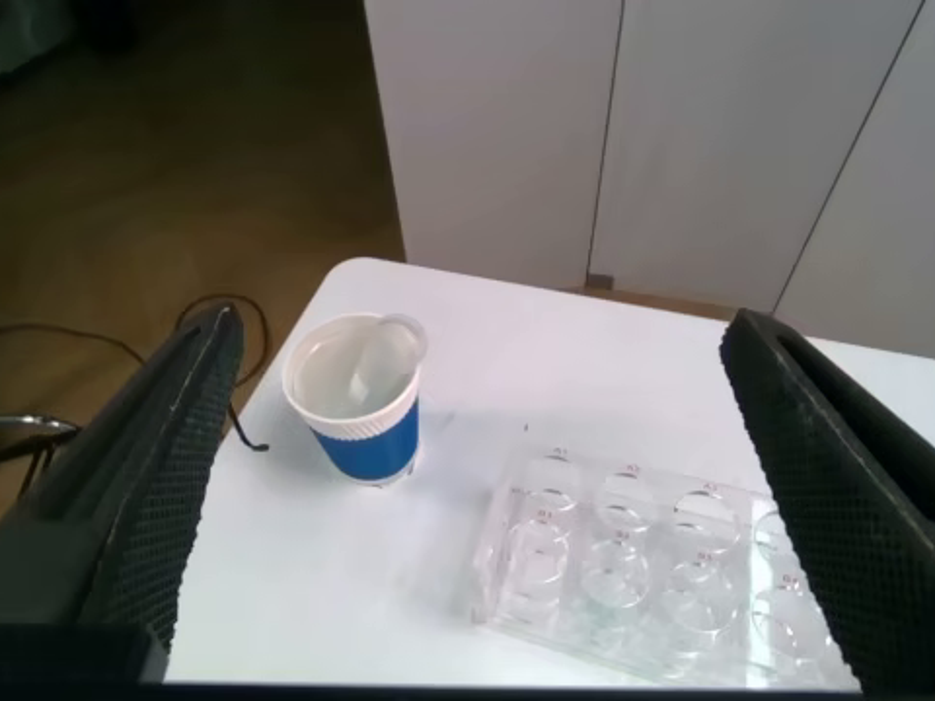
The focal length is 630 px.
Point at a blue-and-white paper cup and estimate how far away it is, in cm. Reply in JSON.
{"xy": [367, 441], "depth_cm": 34.6}
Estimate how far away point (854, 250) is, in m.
1.084
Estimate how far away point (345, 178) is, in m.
1.921
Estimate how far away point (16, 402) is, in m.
1.523
